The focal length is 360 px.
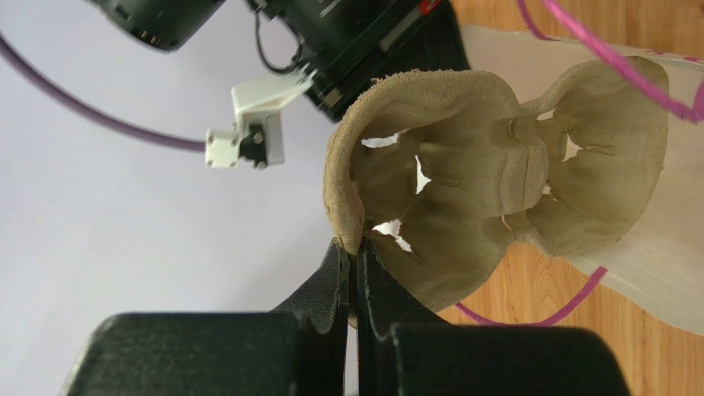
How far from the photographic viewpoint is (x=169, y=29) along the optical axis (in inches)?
7.49

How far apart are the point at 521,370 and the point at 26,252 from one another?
71.7 centimetres

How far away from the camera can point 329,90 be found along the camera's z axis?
0.655 ft

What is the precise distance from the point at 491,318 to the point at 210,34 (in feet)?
2.347

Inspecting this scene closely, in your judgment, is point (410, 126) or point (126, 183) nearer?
point (410, 126)

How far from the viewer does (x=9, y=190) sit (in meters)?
0.513

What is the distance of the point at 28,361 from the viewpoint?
0.549 meters

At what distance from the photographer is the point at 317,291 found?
3.49 inches

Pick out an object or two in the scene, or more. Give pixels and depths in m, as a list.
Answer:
- brown pulp cup carrier (462, 181): 0.157 m

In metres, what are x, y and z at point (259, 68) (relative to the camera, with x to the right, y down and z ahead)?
(-0.177, -0.241, 0.646)

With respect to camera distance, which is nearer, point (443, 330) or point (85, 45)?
point (443, 330)

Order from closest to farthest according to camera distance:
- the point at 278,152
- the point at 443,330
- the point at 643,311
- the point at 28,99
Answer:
the point at 443,330
the point at 278,152
the point at 643,311
the point at 28,99

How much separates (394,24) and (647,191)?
0.158 metres

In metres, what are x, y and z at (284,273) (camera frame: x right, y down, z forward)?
(-0.142, 0.142, 0.702)

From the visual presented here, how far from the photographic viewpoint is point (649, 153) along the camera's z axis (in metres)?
0.173

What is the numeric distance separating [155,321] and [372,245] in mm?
100

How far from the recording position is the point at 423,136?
0.159 metres

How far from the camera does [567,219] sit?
0.635ft
